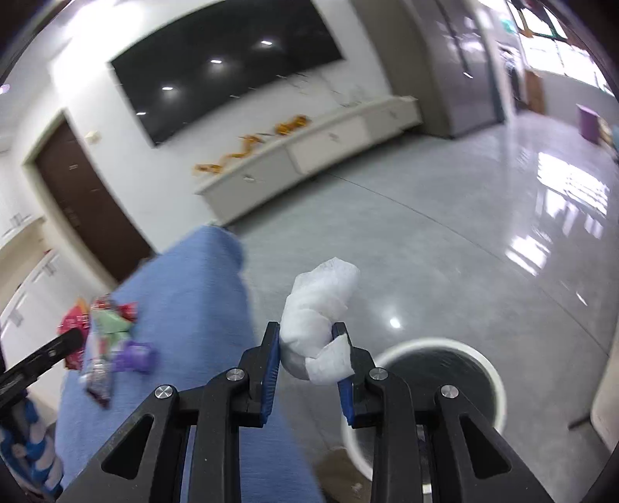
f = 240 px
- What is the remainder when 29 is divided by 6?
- The remainder is 5, because 6 times 4 is 24 and 29 minus 24 is 5.
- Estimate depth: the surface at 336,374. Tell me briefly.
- Its depth is about 85 mm.
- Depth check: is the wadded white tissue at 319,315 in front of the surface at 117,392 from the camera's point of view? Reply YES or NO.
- YES.
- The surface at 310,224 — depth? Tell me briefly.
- The camera is 1284 mm from the surface at 310,224.
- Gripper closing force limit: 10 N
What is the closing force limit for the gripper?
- 10 N
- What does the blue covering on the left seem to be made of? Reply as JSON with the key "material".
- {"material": "fabric"}
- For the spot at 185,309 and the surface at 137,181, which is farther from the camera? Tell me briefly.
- The surface at 137,181 lies farther out.
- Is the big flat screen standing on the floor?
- No, the big flat screen is mounted on the wall.
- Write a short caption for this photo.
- Gripper holding something over a bin
